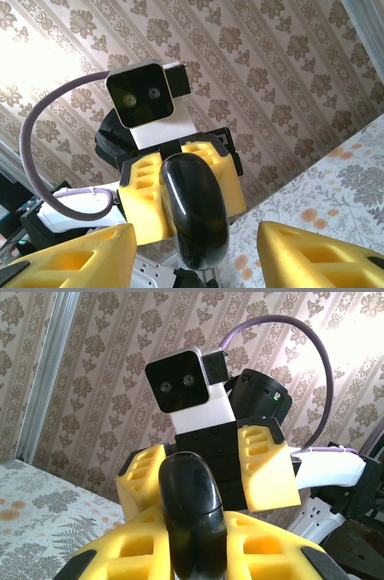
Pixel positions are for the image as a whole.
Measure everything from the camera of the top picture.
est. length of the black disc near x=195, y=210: 4.8 cm
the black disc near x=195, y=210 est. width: 2.2 cm
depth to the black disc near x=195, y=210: 8.7 cm
